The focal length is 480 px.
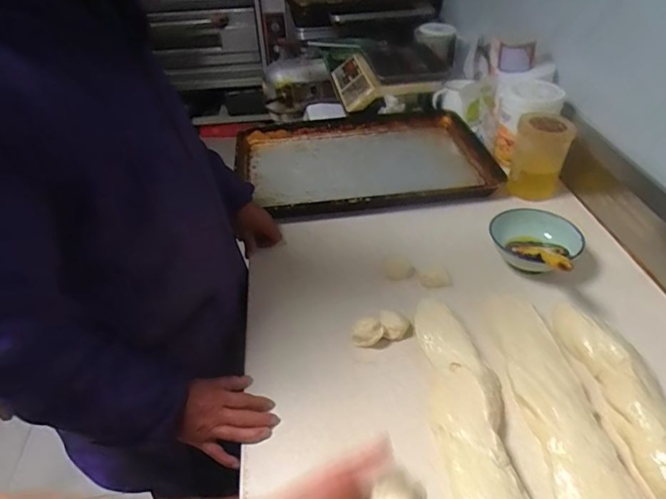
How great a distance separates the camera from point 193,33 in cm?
237.2

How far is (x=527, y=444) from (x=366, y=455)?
33.3cm

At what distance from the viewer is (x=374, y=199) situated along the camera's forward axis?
3.434ft

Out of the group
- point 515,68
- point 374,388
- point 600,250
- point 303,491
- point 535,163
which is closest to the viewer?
point 303,491

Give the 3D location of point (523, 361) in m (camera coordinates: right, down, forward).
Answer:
(0.281, 0.164, 0.708)

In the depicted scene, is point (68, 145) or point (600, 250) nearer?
point (68, 145)

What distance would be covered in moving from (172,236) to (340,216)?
1.394 feet

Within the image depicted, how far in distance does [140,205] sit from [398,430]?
18.08 inches

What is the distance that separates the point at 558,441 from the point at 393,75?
1.085m

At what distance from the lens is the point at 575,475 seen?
0.573m

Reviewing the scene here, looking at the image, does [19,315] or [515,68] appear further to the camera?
[515,68]

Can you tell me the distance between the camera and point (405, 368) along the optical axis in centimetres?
73.0

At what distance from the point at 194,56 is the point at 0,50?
2.338 metres

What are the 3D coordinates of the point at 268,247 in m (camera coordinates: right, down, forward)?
(-0.132, -0.004, 0.982)

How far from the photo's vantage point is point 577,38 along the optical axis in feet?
3.513

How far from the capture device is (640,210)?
0.940m

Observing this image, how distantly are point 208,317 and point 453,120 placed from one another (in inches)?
34.93

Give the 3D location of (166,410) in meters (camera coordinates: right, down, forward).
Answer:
(-0.222, 0.214, 0.641)

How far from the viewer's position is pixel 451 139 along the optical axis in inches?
50.51

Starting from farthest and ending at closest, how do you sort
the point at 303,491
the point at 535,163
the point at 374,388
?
the point at 535,163 → the point at 374,388 → the point at 303,491

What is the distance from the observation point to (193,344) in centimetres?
78.2

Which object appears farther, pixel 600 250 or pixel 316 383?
pixel 600 250

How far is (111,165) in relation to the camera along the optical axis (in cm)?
56.5
